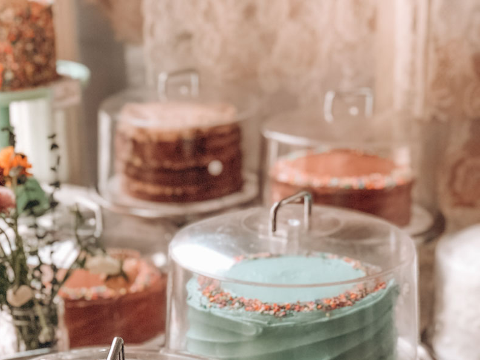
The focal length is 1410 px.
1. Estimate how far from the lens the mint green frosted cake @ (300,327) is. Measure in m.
1.533 m
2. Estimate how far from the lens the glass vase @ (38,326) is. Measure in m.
1.686 m
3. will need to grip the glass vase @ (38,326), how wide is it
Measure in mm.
67 mm
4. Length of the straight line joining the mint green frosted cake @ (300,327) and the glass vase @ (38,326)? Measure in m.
0.338 m
